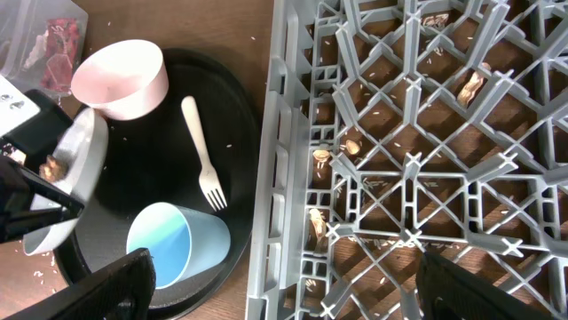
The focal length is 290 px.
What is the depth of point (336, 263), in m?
0.285
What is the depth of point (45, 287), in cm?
43.4
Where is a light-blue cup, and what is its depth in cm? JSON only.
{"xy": [162, 228], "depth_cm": 29.2}
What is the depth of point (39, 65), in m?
0.450
